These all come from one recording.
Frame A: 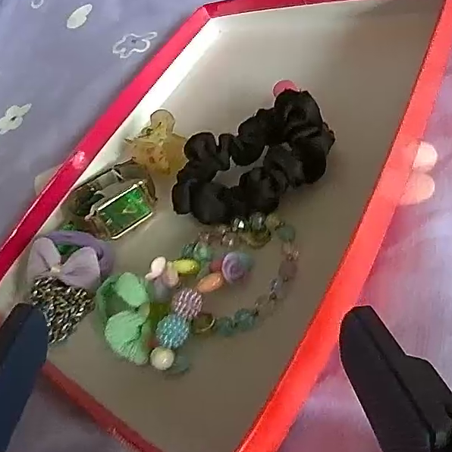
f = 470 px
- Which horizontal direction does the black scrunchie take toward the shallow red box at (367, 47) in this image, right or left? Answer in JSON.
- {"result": "right"}
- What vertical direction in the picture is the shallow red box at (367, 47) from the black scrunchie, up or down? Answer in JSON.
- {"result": "up"}
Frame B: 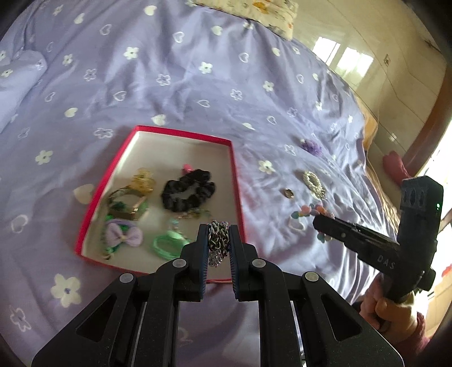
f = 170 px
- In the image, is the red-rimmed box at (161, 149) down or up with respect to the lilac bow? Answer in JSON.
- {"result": "up"}
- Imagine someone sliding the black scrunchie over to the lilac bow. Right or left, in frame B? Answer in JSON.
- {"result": "left"}
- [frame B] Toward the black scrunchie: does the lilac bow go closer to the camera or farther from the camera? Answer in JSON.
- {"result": "farther"}
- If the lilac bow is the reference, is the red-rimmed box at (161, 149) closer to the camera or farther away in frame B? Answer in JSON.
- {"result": "farther"}
